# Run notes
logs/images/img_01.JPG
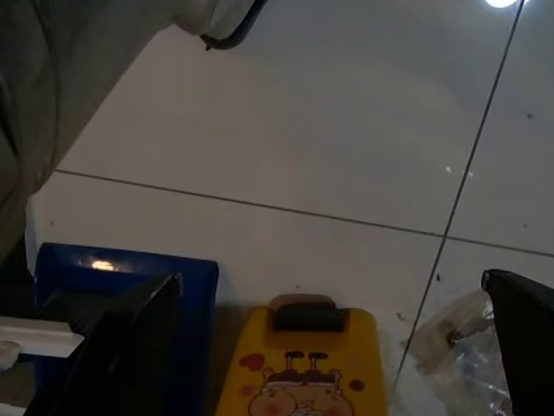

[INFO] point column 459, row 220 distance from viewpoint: 70 cm.
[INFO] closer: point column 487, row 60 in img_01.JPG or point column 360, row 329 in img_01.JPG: Point column 487, row 60 in img_01.JPG.
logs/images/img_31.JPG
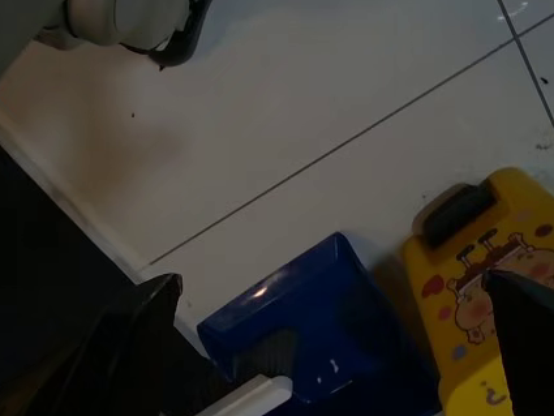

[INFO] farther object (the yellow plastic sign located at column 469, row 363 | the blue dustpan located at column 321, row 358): The blue dustpan.
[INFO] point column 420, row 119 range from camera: 65 cm.
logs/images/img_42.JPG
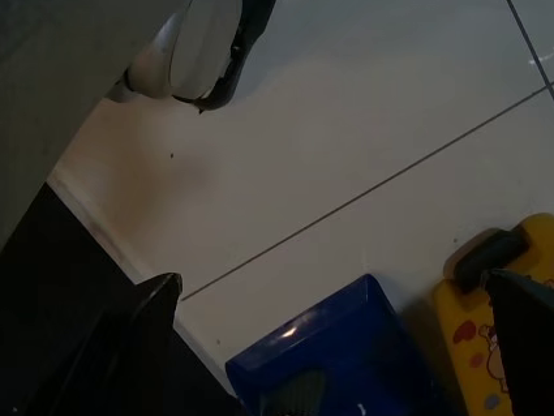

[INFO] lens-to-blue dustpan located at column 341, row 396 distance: 78 cm.
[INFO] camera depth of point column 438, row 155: 65 cm.
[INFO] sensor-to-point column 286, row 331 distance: 76 cm.
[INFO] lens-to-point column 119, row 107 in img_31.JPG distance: 65 cm.
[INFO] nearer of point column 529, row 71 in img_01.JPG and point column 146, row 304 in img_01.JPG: Point column 146, row 304 in img_01.JPG.
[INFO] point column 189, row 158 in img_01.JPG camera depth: 70 cm.
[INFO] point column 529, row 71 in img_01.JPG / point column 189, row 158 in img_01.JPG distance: 44 cm.
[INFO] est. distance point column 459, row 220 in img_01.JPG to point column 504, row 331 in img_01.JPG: 63 cm.
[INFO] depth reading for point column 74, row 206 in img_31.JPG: 72 cm.
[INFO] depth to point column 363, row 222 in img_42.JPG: 69 cm.
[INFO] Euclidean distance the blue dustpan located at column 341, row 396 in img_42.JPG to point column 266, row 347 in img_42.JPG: 14 cm.
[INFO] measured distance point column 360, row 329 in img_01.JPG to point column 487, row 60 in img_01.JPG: 40 cm.
